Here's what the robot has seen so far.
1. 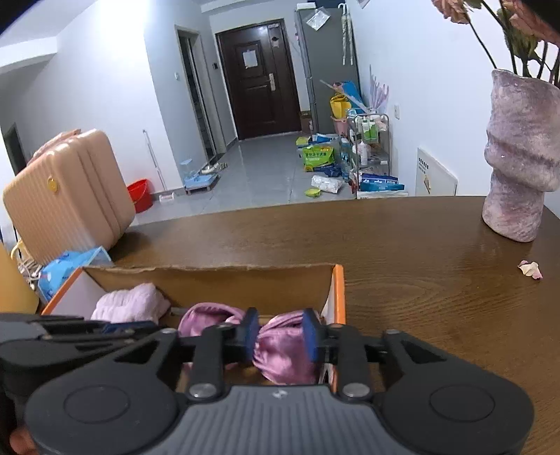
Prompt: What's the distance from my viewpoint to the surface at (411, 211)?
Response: Estimated at 37.4 cm.

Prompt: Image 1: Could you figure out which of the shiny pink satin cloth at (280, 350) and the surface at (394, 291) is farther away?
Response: Probably the surface at (394, 291).

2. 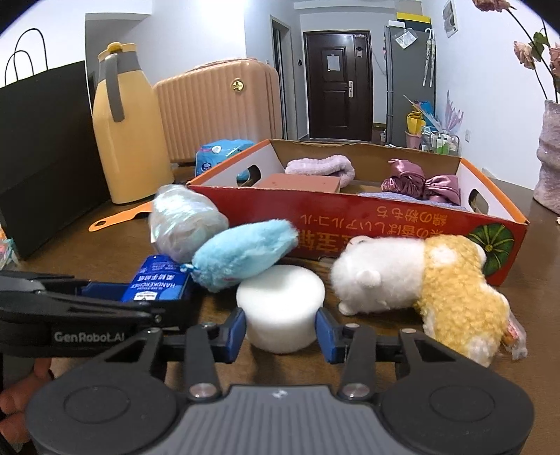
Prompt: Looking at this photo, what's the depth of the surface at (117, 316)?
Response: Around 10.6 cm.

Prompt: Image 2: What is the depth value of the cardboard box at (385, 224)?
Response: That's 19.7 cm.

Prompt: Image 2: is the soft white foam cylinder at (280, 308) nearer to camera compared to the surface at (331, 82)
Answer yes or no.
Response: Yes.

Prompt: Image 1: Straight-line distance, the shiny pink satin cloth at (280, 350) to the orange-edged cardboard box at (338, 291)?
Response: Best guess: 5.9 cm.

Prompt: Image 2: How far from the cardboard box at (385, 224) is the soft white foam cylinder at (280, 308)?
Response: My estimate is 11.5 cm.

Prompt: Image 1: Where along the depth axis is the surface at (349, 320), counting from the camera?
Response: About 24.1 cm from the camera.

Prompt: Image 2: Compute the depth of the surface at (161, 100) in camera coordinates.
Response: It's about 50.5 cm away.

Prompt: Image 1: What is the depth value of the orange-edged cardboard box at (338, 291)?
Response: Roughly 18.0 cm.

